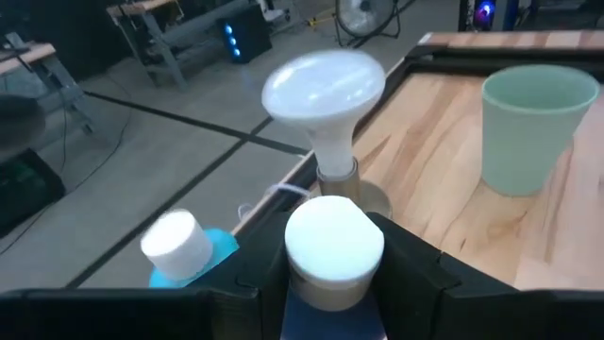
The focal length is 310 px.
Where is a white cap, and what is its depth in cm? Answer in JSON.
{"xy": [175, 241], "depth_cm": 13.9}
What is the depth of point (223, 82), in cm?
311.8
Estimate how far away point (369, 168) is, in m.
0.393
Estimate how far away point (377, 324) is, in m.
0.090
